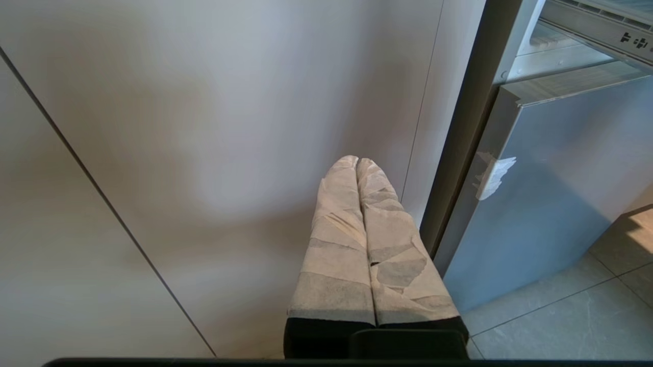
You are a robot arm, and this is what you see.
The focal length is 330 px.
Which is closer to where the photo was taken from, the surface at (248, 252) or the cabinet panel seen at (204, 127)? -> The cabinet panel seen at (204, 127), I think.
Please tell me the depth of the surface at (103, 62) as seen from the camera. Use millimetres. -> Roughly 337 millimetres.
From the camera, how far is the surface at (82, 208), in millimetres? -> It's about 448 millimetres away.
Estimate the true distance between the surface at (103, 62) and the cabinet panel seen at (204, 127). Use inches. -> Best guess: 4.8 inches.
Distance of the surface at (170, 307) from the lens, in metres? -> I'd estimate 0.664 metres.
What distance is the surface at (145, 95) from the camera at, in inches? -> The camera is 14.7 inches from the surface at (145, 95).
